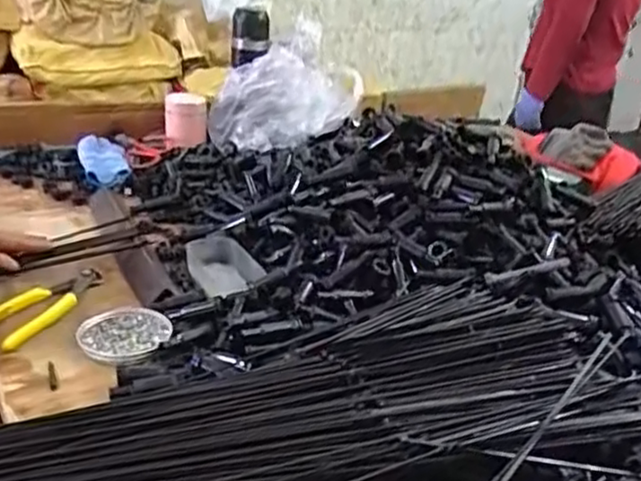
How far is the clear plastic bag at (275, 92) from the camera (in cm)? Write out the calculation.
Edge pixels: (219, 147), (328, 62)
Real span ≈ 22.3 cm
Span in pixels = √((328 − 219)² + (147 − 62)²) = 138 px
Focal length ≈ 680 px
Depth = focal length × real span / span in pixels = 680 × 22.3 / 138 = 109.9 cm
